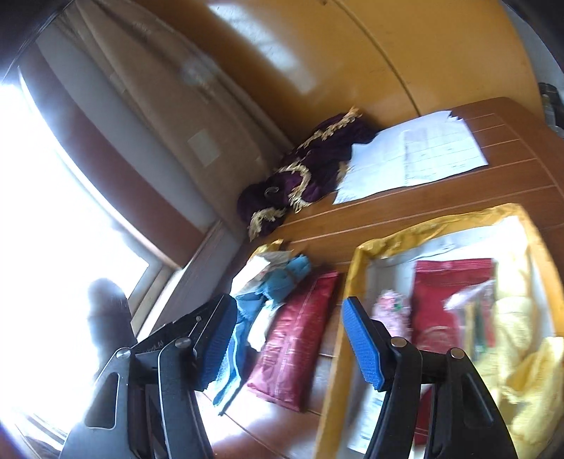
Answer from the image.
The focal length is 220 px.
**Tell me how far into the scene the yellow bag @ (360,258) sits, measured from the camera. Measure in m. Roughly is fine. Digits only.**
0.20

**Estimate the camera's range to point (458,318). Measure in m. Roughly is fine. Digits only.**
0.13

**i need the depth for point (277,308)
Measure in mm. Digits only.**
277

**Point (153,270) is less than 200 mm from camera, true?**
nope

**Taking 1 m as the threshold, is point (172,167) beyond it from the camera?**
nope

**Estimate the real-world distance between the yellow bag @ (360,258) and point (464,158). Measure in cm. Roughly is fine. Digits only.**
26

